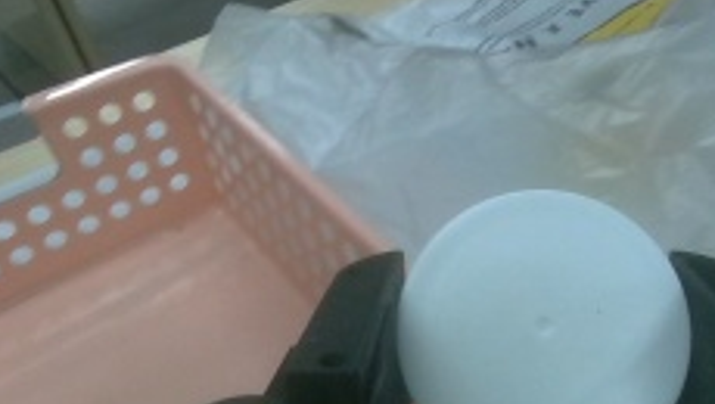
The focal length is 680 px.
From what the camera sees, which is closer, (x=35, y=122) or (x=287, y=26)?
(x=35, y=122)

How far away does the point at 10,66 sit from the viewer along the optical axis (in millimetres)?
1766

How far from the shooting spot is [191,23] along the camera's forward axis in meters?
1.87

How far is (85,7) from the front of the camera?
6.321 ft

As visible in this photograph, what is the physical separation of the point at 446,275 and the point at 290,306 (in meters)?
0.24

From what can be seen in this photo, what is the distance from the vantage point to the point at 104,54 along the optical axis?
1785 millimetres

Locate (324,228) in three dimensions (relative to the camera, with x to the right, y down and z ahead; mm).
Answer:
(-11, 10, 255)

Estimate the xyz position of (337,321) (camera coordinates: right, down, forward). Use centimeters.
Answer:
(-0.2, 1.4, 8.1)

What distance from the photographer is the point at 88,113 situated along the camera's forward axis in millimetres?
320

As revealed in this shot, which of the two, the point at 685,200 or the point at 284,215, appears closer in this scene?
the point at 284,215

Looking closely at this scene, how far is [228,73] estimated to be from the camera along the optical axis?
1.209 ft

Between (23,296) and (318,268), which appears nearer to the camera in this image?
(318,268)

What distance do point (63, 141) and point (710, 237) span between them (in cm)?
30.3

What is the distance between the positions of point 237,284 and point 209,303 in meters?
0.01

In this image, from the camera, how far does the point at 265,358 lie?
0.974ft

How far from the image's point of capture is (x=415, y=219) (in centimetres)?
34.4

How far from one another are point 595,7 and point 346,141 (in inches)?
8.52

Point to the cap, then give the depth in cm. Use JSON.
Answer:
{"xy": [539, 330], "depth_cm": 7.6}
